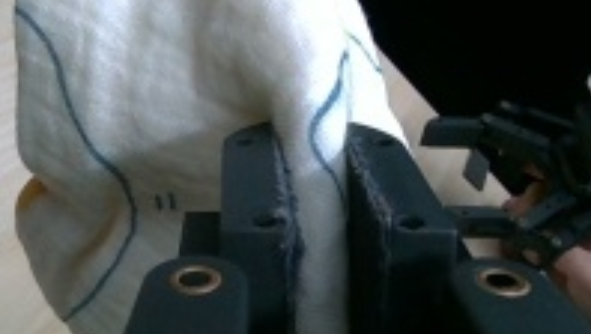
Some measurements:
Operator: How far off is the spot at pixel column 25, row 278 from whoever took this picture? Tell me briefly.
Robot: The depth is 0.275 m.
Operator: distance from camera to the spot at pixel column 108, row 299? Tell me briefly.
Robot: Around 0.130 m.
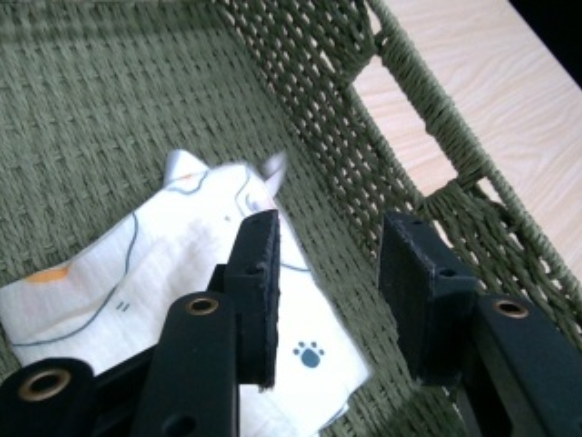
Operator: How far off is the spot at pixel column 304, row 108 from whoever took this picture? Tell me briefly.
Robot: The depth is 0.274 m.
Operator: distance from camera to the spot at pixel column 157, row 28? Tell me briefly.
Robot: Around 0.285 m.
